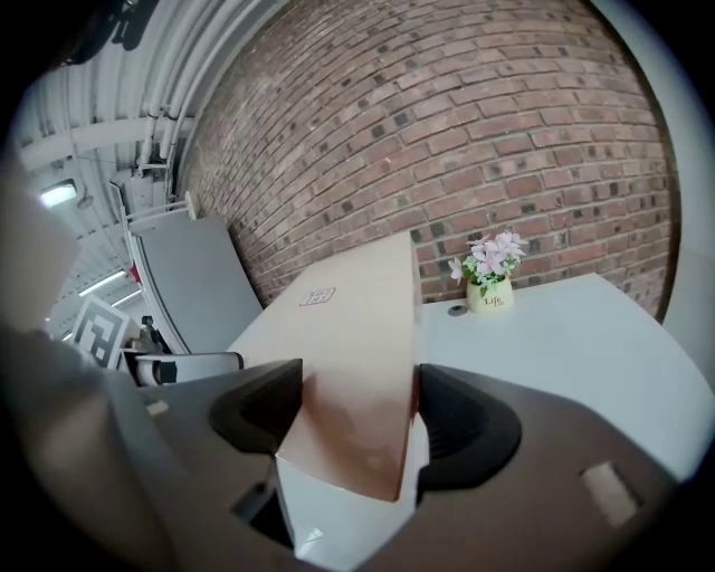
distance camera point (275, 402)
(in cm)
6.2 cm
Quick one: point (318, 400) nearer the lens than point (239, 156)?
yes
Estimate, in the real 3D scene, the distance from point (304, 391) to the folder at pixel (358, 359). (in cm)
4.0 cm
